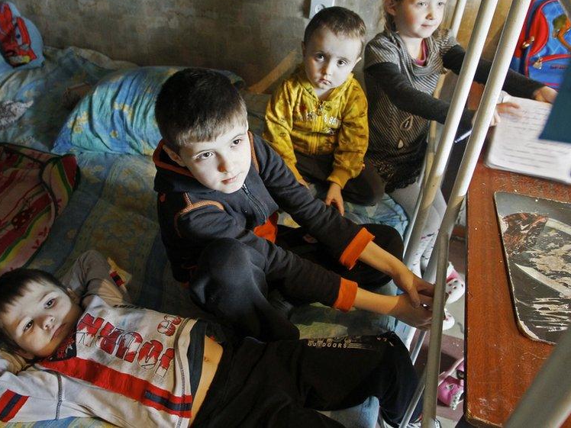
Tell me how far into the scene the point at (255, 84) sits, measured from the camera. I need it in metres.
1.997 m
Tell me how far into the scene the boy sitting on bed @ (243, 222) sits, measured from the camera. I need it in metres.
1.131 m
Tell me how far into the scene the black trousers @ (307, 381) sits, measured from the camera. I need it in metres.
0.988 m
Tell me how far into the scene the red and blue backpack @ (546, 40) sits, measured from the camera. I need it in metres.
1.470 m
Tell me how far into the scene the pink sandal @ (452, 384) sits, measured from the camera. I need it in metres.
1.337 m
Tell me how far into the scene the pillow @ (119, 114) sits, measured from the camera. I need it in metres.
1.684 m
